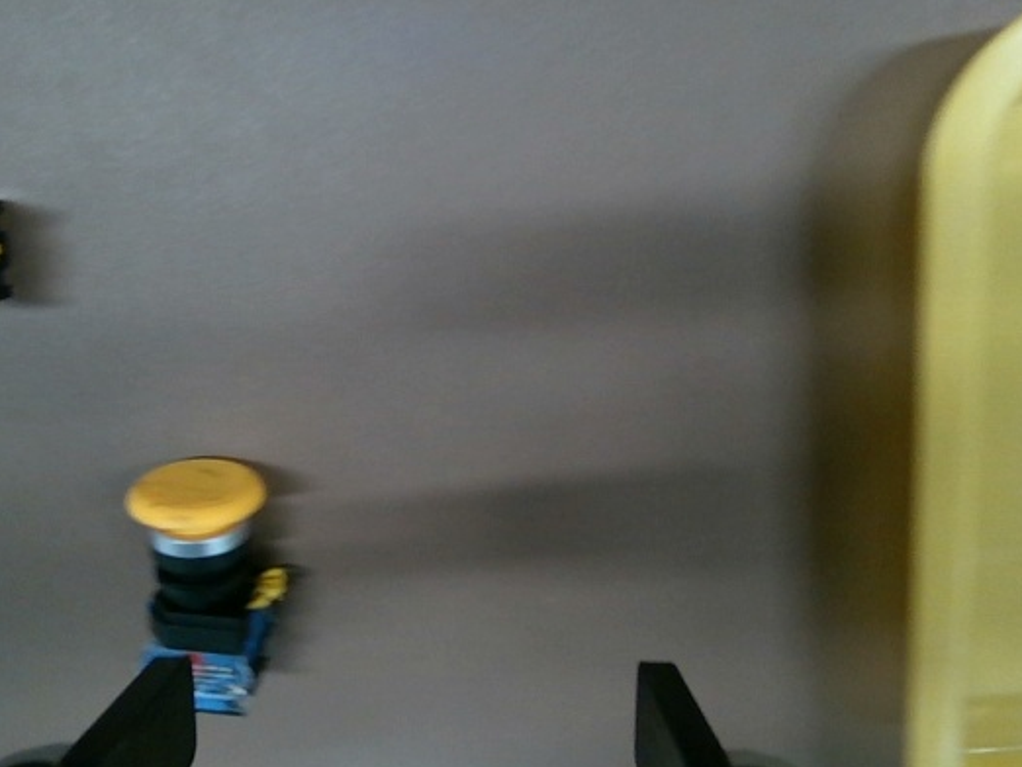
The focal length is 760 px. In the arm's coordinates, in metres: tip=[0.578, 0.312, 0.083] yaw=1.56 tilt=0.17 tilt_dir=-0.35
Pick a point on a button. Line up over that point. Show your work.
Button: pixel (198, 570)
Spot straight below the gripper: (452, 514)
Error right in the picture ≈ -0.073 m
Error up in the picture ≈ -0.005 m
Picture right, in the arm's axes = (cos(yaw), sin(yaw)) = (cos(1.56), sin(1.56)) = (0.011, 1.000)
Picture up, in the arm's axes = (-sin(yaw), cos(yaw)) = (-1.000, 0.011)
Move = error right × picture right + error up × picture up = -0.073 × (0.011, 1.000) + (-0.005) × (-1.000, 0.011) = (0.004, -0.073) m
Goal = tip + move = (0.578, 0.312) + (0.004, -0.073) = (0.582, 0.239) m
Distance to move = √(0.004² + (-0.073)²) = 0.073 m
Lined up before the move (within 0.02 m)? 0.073 ≥ 0.02, so no
